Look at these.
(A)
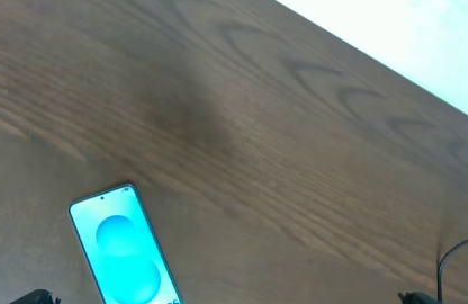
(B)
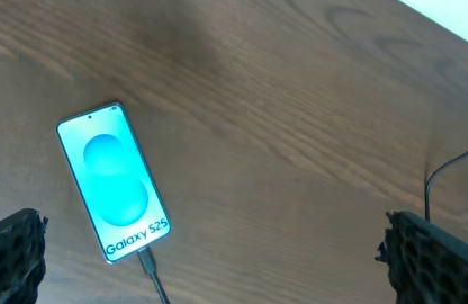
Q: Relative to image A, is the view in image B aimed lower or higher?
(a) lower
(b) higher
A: a
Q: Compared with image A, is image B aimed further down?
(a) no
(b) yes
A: b
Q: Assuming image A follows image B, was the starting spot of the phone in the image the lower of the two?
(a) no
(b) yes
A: a
